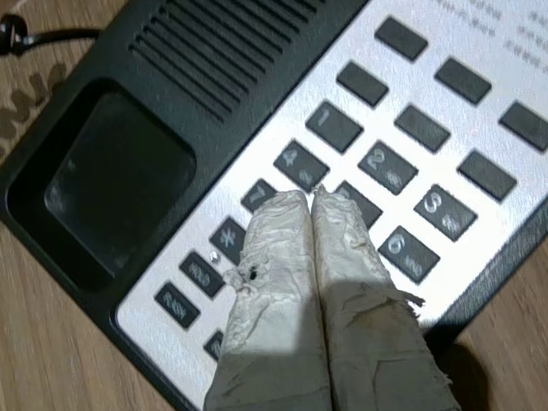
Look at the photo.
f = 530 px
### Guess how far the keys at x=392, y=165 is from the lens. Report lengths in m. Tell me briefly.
Around 0.153 metres.

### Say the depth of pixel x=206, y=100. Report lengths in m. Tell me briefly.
Around 0.172 metres.

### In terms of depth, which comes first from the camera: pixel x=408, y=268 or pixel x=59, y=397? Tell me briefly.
Pixel x=408, y=268, I think.

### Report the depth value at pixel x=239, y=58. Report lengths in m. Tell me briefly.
The camera is 0.174 metres from pixel x=239, y=58.

